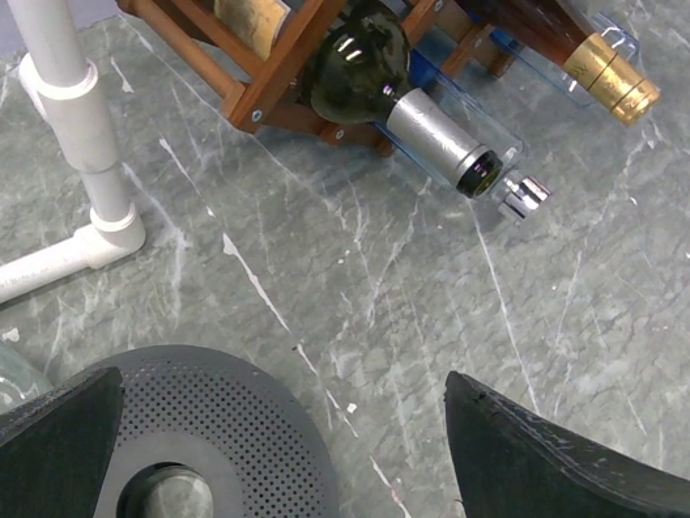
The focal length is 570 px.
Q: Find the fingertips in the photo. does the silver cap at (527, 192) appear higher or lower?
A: Higher
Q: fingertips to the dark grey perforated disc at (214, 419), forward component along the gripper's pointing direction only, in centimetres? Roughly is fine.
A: 9 centimetres
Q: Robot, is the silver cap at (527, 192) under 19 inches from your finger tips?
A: Yes
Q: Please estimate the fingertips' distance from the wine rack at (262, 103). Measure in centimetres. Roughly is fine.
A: 22 centimetres
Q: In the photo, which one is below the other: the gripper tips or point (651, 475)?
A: Point (651, 475)
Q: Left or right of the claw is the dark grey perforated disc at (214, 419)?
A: Left
